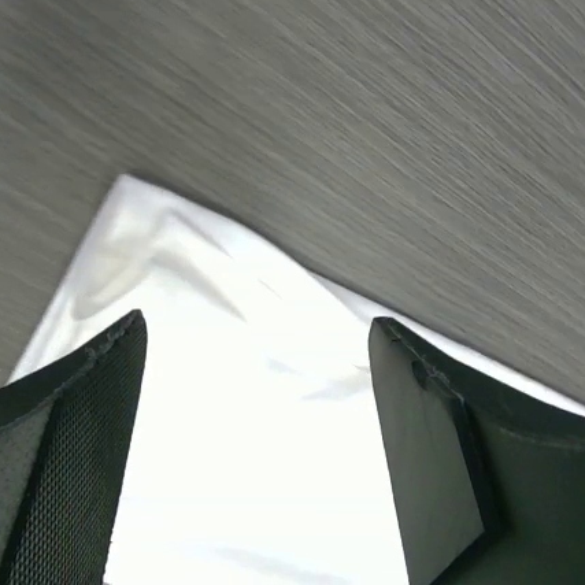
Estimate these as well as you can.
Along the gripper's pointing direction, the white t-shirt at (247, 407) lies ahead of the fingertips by 3.7 cm.
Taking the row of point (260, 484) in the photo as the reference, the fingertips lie above it.
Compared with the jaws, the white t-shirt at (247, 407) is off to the left.
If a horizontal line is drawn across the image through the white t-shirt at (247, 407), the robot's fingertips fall above it.
